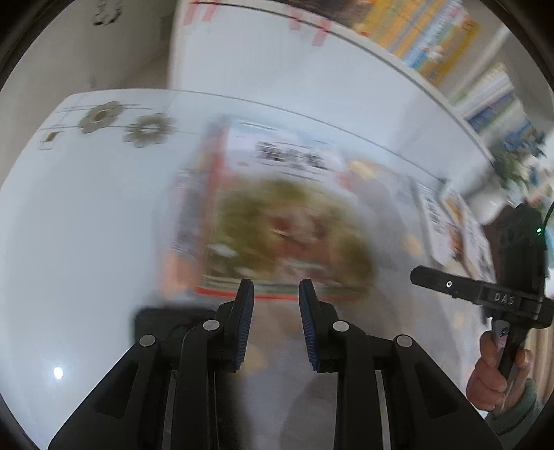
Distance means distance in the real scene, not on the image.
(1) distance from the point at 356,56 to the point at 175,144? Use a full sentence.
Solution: The segment joining the point at 356,56 and the point at 175,144 has a length of 29.8 cm.
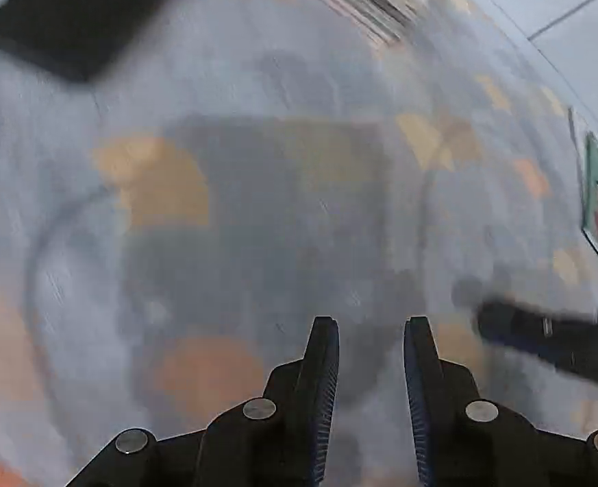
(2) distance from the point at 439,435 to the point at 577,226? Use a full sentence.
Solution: The segment joining the point at 439,435 and the point at 577,226 has a length of 38.0 cm.
